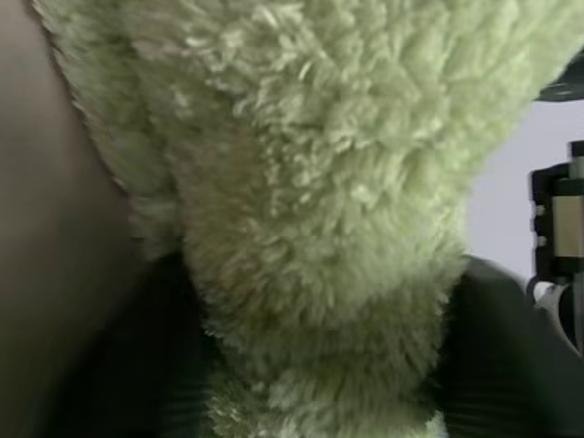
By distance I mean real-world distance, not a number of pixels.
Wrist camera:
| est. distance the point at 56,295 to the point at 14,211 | 13 mm |
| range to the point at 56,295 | 76 mm |
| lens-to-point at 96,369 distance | 66 mm |
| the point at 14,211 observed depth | 72 mm |
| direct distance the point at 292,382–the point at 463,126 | 39 mm |
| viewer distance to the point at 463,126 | 68 mm |
